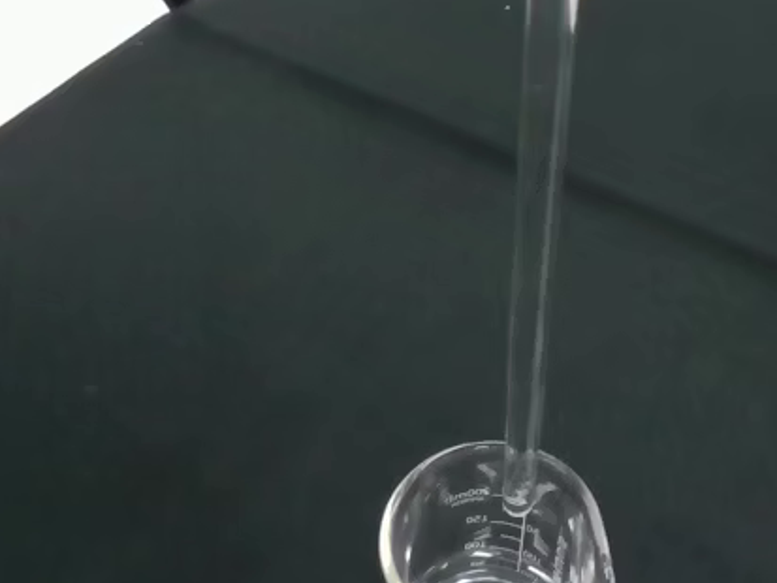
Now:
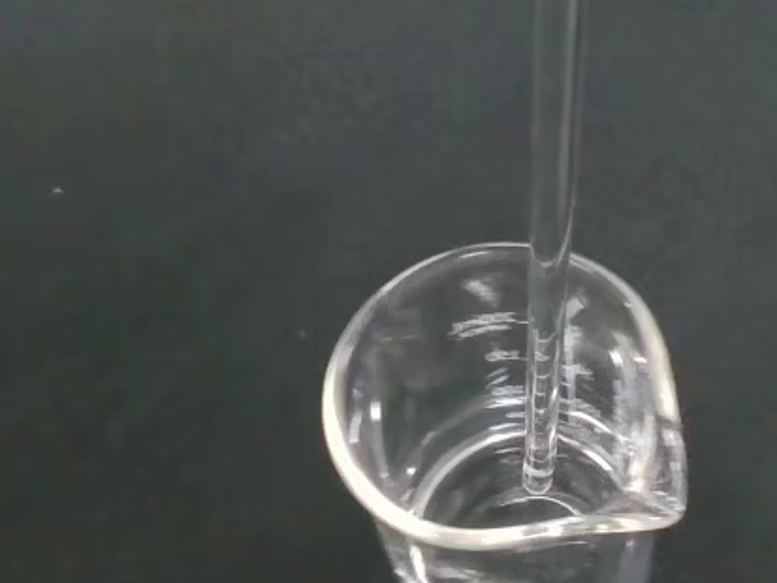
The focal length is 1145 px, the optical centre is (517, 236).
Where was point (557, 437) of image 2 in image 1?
[507, 581]
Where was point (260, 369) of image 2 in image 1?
[274, 529]
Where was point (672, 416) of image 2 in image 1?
[608, 557]
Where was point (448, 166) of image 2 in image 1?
[412, 372]
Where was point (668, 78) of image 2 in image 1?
[575, 308]
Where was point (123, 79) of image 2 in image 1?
[149, 295]
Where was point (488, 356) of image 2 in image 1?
[467, 519]
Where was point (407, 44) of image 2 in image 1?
[376, 274]
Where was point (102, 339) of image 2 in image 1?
[147, 505]
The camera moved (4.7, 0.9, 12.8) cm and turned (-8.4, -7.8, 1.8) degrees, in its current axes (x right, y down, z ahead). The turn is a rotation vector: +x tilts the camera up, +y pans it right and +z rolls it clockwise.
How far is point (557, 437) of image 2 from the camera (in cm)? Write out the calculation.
Match in image 1: (507, 581)
Lens distortion: small
Without the rotation = (507, 581) rotated by (8.4, 7.8, -1.8) degrees = (670, 404)
Parallax in x = 670 − 557 = 113 px
Pixels from centre = 670 − 517 = 153 px
Depth = (focal length × move right − pixels from centre × move ahead) / parallax = (1145 × 4.7 − 153 × 12.8) / 113 = (5381.5 − 1958.4) / 113 = 3423.1 / 113 = 30.3 cm
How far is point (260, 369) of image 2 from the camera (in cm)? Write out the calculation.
Match in image 1: (274, 529)
Lens distortion: small
Without the rotation = (274, 529) rotated by (8.4, 7.8, -1.8) degrees = (444, 356)
Parallax in x = 444 − 260 = 184 px
Pixels from centre = 444 − 517 = -73 px
Depth = (focal length × move right − pixels from centre × move ahead) / parallax = (1145 × 4.7 − (-73) × 12.8) / 184 = (5381.5 − (-934.4)) / 184 = 6315.9 / 184 = 34.3 cm
